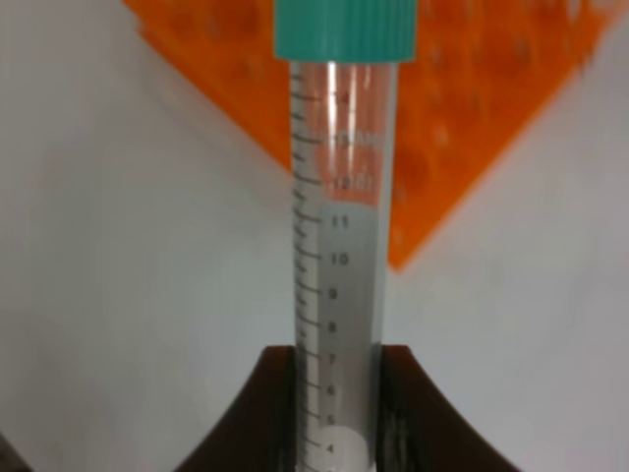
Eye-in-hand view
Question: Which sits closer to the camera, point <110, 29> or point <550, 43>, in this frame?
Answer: Point <550, 43>

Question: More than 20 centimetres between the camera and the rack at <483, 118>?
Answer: Yes

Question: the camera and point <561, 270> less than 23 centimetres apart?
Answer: No

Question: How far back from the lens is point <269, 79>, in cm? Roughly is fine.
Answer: 30 centimetres

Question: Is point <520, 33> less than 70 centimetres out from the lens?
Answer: Yes

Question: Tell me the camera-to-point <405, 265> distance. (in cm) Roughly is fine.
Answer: 33 centimetres

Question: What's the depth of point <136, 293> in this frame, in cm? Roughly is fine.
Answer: 33 centimetres

